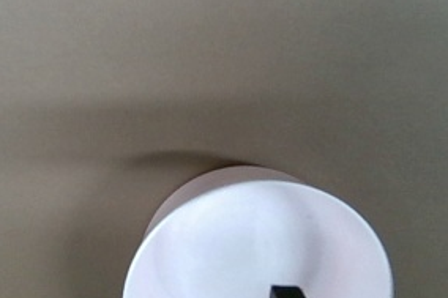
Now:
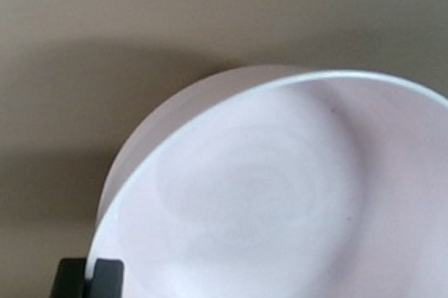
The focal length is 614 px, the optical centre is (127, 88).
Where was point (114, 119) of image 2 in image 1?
[256, 155]
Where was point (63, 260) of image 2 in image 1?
on the gripper
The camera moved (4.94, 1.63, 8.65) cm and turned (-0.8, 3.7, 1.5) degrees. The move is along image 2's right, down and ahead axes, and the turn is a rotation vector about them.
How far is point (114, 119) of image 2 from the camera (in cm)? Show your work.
Same point in image 1: (256, 155)
Lens distortion: small
Without the rotation = (256, 155) rotated by (0.8, -3.7, -1.5) degrees = (217, 143)
Parallax in x = 217 - 114 = 103 px
Pixels from centre = 217 - 127 = 90 px
Depth = (focal length * move right - pixels from centre * move ahead) / parallax = (614 * 4.94 - 90 * 8.65) / 103 = (3033.16 - 778.5) / 103 = 2254.66 / 103 = 21.9 cm
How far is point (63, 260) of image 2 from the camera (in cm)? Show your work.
Same point in image 1: it moves with the camera, so can't triangulate
Depth ~ 16.1 cm
